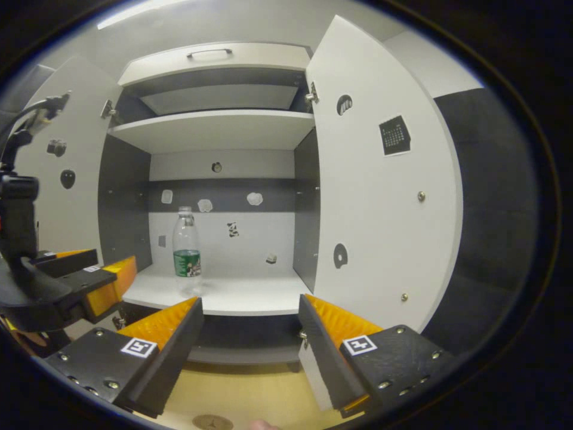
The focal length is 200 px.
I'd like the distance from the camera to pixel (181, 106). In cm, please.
around 46.1 centimetres
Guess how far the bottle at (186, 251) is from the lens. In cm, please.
around 36.7 centimetres
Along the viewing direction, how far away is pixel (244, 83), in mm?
around 399 millimetres
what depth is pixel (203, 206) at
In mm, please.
around 545 millimetres
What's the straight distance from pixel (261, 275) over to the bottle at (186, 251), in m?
around 0.238 metres
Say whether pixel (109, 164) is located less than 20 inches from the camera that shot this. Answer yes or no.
yes
